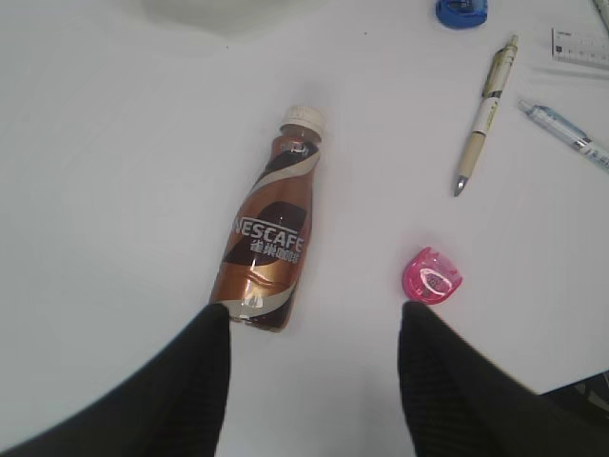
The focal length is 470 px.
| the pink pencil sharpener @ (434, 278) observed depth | 345 millimetres |
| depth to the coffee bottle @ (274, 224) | 313 millimetres |
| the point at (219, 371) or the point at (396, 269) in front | The point at (219, 371) |
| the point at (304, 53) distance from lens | 396 millimetres |
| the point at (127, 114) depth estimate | 388 millimetres |
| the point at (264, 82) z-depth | 392 millimetres |
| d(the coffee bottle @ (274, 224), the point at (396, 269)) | 110 millimetres |
